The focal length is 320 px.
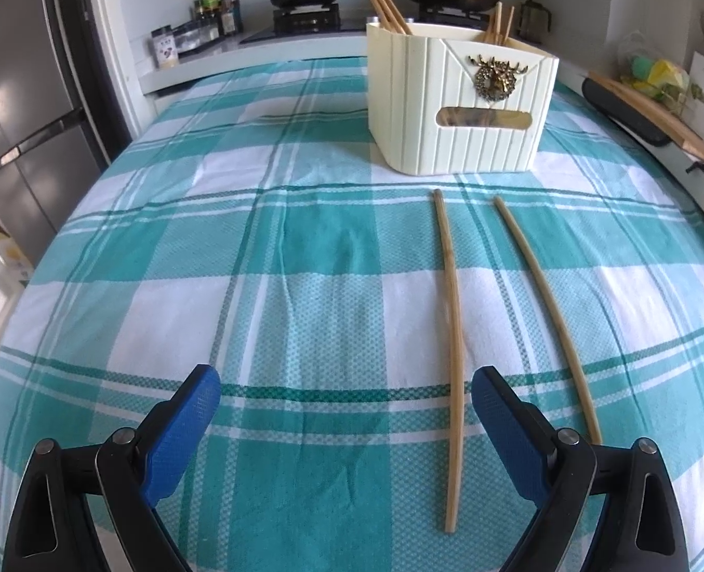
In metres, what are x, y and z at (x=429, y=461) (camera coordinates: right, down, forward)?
(0.036, 0.080, 0.128)

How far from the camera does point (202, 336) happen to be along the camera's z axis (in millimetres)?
173

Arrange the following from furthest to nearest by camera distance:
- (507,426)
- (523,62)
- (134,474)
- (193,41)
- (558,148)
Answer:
(193,41) → (558,148) → (523,62) → (507,426) → (134,474)

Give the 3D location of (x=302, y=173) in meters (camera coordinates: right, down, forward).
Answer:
(-0.044, -0.100, 0.272)

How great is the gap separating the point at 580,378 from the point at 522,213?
0.146 metres

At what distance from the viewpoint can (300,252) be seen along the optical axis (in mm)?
211

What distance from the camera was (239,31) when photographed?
0.824 metres

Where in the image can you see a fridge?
(9, 90)

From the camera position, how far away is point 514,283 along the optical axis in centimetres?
19.1

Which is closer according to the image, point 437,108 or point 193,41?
point 437,108

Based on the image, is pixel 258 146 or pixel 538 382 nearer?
pixel 538 382

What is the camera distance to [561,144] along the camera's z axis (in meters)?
0.318

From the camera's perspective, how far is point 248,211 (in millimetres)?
243

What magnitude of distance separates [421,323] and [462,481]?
88 millimetres

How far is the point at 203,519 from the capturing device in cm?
10.8

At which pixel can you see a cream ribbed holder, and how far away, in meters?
[459,101], 0.211 meters

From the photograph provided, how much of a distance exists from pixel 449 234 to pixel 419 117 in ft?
0.319

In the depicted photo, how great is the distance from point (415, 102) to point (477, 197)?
0.306 ft

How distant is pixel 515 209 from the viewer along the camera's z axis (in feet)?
0.779
